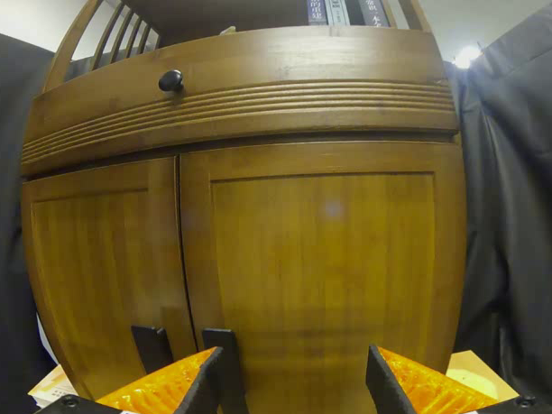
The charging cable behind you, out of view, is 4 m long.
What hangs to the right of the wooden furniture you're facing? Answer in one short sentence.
Dark fabric, like a curtain, hangs to the right of it.

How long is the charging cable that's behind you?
It's 4 m long.

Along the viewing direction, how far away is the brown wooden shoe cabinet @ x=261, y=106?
258 mm.

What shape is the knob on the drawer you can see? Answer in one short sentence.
The knob is round.

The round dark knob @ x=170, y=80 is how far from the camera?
258 mm.

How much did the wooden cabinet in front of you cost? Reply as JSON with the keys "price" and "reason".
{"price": null, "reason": "The photo doesn't show what the cabinet cost, so I can't tell."}

